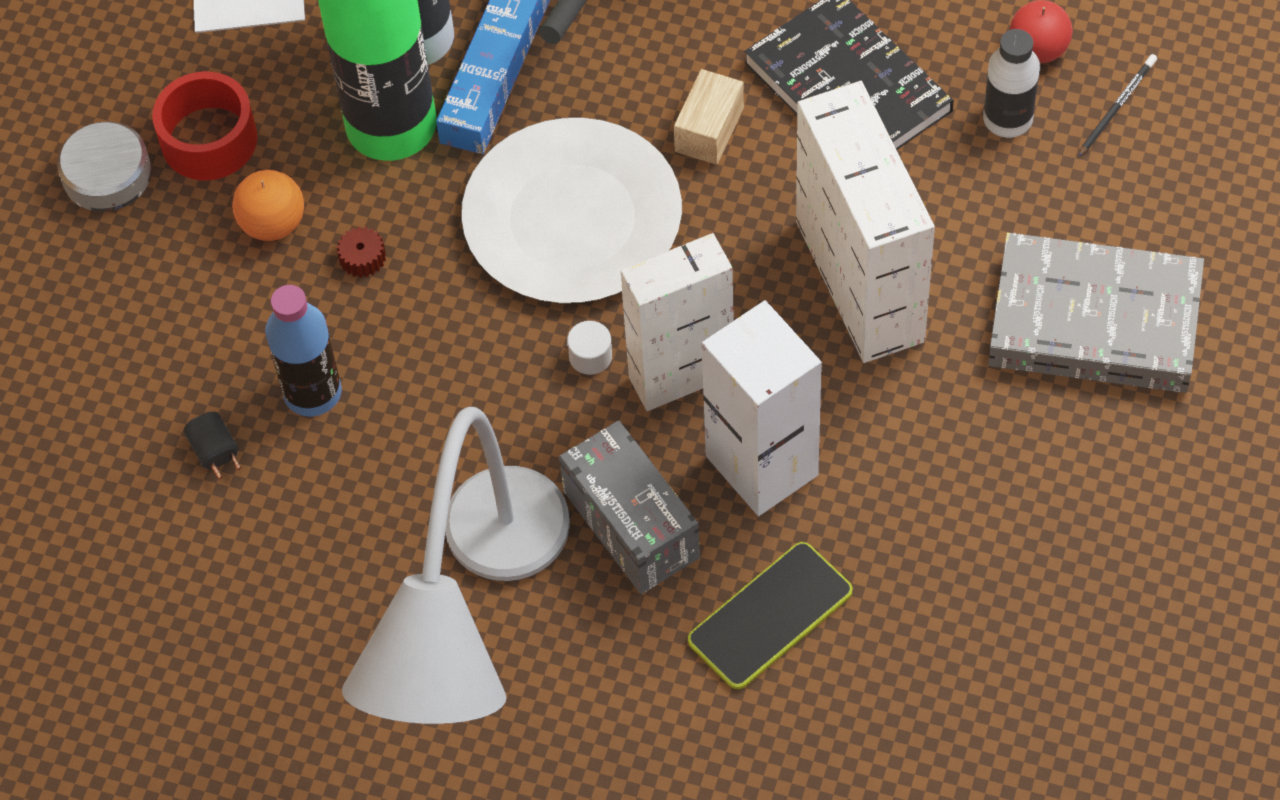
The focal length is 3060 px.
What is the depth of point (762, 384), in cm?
255.0
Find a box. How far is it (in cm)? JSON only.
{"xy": [761, 407], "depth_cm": 254.9}
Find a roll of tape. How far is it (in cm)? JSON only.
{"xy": [192, 100], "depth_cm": 294.0}
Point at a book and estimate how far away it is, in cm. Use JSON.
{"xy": [845, 57], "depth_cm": 293.4}
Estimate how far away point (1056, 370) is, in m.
2.768
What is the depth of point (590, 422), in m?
2.770
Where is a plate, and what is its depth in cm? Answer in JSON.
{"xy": [570, 208], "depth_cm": 288.0}
